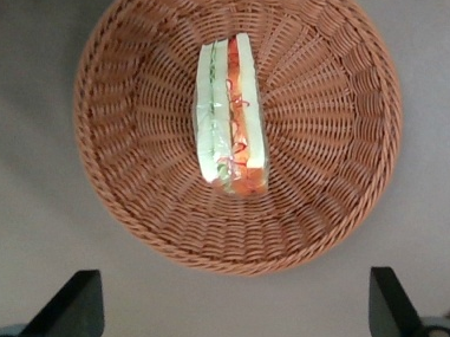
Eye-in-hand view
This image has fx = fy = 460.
> In a vertically flipped version of this photo, is the basket seen at x=139, y=69 on the right or left?
Left.
> If arms enter from the left and right edges of the photo and the nearer arm always does the grasp, should the right arm take the basket seen at x=139, y=69?
No.
